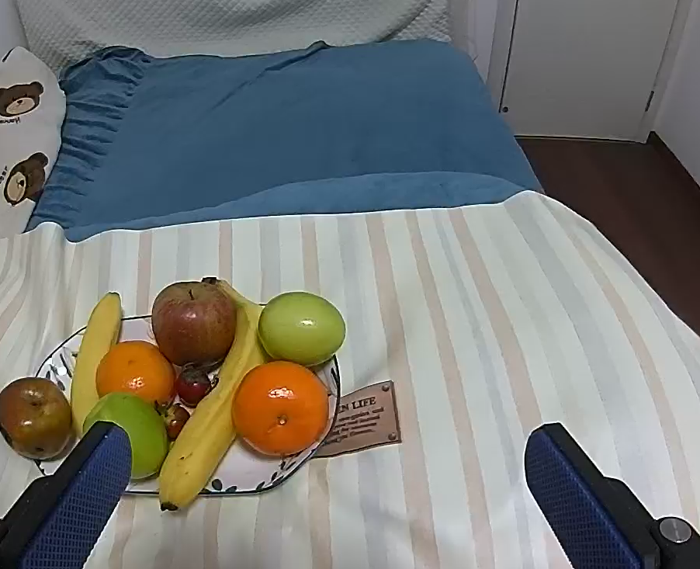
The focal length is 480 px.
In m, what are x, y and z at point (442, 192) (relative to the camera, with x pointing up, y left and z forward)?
(0.093, -0.094, 0.475)

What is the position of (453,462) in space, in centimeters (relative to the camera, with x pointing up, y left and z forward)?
(-10.9, -6.5, 27.7)

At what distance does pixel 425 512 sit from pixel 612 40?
6.385 ft

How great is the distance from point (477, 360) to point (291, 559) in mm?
179

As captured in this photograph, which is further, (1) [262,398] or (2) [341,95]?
(2) [341,95]

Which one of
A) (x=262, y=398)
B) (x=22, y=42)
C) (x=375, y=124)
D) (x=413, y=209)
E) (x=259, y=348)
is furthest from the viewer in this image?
(x=22, y=42)

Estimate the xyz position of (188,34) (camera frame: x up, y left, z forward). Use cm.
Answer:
(80.5, 50.7, 132.7)

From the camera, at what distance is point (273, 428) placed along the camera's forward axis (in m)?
0.276

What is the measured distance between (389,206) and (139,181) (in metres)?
0.744

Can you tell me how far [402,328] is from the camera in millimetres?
354

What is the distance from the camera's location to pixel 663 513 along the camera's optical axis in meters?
0.224

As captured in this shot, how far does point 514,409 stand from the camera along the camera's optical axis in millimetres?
289

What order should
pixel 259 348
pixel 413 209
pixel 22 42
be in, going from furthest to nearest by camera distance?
1. pixel 22 42
2. pixel 413 209
3. pixel 259 348

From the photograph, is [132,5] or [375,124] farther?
[132,5]

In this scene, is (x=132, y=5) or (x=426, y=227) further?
(x=132, y=5)

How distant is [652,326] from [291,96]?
108.2cm

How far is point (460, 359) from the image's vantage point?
1.054 feet

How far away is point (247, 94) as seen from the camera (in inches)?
46.88

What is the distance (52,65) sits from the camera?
1.291 metres

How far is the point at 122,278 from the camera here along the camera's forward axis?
406 mm

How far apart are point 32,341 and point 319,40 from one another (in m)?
1.310

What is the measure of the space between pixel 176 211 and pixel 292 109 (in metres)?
0.413

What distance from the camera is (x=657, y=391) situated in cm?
26.9
